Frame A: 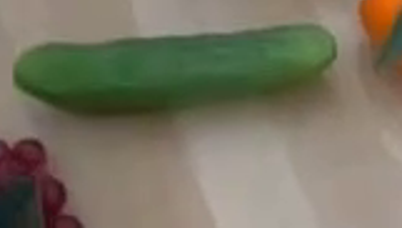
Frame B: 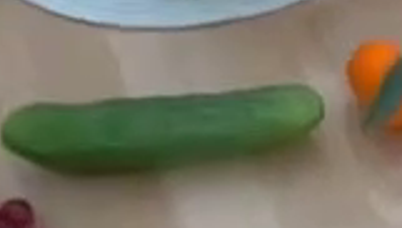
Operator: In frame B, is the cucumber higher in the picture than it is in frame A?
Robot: no
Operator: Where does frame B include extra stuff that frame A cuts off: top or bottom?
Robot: top
